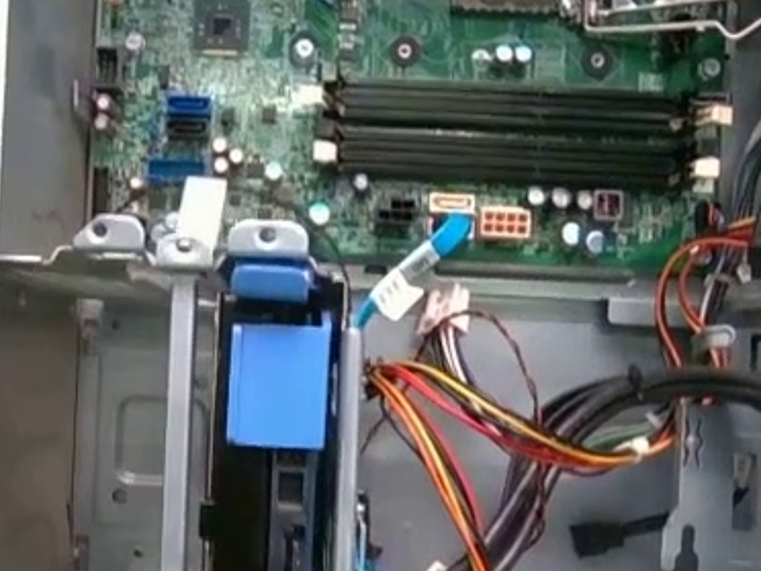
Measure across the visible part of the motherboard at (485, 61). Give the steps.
Actual span ~ 24.2 cm
Endpoints: (97, 61), (723, 61)
Apparent span = 723 - 97 = 626 px
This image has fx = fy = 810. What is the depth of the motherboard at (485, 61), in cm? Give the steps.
Depth = focal length * actual span / apparent span = 810 * 24.2 / 626 = 31.3 cm
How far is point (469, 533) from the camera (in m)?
0.26
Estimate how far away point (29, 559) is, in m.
0.26
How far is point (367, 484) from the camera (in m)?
0.33
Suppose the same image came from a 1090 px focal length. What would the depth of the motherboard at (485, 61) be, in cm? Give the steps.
Depth = focal length * actual span / apparent span = 1090 * 24.2 / 626 = 42.1 cm
